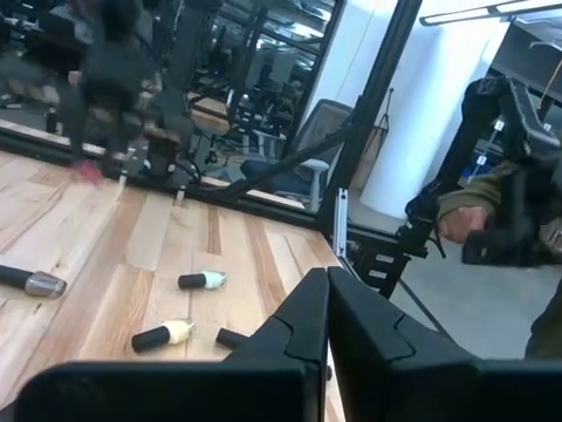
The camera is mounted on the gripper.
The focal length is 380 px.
Q1. Sideways, where's the dark cap seen at x=7, y=276 compared to the fingertips (millimetres)? Reply in plain English.
A1. Looks like 288 millimetres left.

